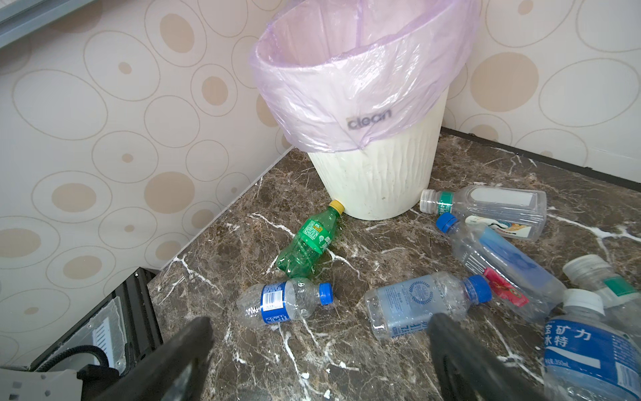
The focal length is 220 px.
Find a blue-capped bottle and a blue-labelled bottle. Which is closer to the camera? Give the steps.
Blue-capped bottle: pixel (270, 304), depth: about 35.0 cm
Blue-labelled bottle: pixel (528, 288), depth: about 26.6 cm
Comparison: 26.6 < 35.0
Closer: blue-labelled bottle
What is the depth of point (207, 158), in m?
0.57
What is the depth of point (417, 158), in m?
0.33
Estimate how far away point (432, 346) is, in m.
0.09
